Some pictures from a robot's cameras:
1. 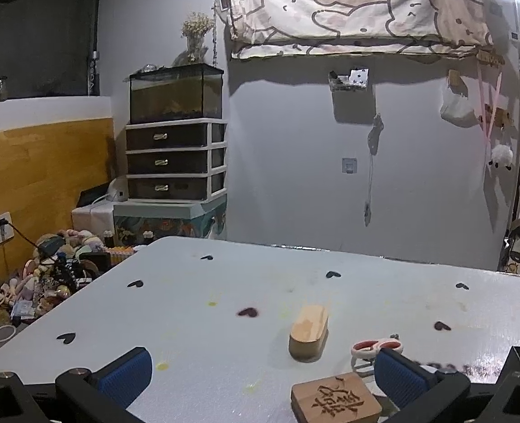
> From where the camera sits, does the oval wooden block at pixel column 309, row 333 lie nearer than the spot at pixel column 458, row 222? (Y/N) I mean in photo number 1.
Y
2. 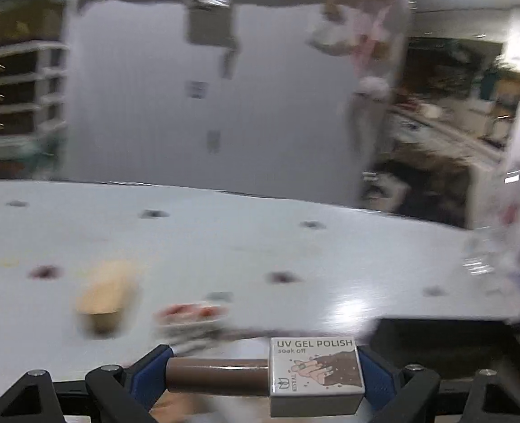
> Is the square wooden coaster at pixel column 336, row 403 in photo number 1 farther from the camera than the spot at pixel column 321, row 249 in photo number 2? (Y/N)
N
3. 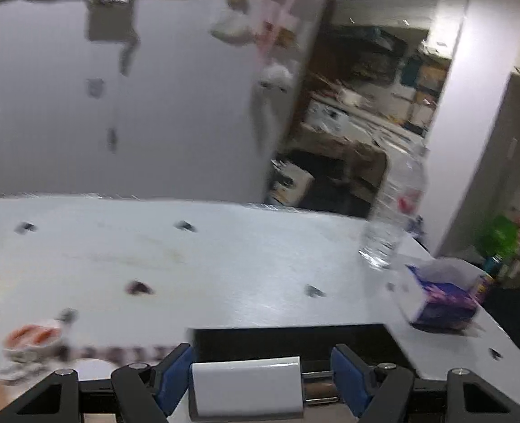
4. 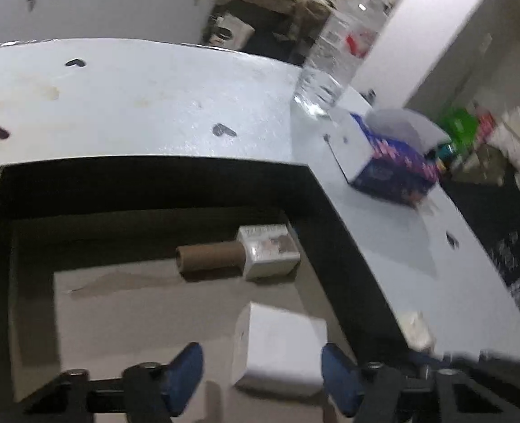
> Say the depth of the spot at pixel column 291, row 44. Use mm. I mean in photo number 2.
~1016 mm
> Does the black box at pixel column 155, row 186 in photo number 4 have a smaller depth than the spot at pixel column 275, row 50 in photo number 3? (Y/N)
Y
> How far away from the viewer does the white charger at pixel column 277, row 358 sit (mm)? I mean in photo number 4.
~166 mm
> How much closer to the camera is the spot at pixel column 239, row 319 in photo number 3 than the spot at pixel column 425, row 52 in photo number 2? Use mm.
2295 mm
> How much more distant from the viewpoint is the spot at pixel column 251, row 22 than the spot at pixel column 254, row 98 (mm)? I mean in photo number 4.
~528 mm
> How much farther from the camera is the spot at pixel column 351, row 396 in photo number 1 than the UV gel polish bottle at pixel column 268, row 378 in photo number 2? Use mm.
171 mm
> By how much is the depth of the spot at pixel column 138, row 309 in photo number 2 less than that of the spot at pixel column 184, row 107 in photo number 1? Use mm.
787 mm
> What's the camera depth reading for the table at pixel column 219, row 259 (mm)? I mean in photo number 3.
~471 mm
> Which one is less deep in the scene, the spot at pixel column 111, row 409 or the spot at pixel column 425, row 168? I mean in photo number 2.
the spot at pixel column 111, row 409
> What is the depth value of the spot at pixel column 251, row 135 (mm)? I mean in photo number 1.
~1267 mm
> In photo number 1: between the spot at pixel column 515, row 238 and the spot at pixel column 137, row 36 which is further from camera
the spot at pixel column 137, row 36
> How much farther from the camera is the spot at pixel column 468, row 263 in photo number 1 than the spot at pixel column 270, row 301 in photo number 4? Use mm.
904 mm
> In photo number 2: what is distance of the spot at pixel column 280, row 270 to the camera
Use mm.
~425 mm
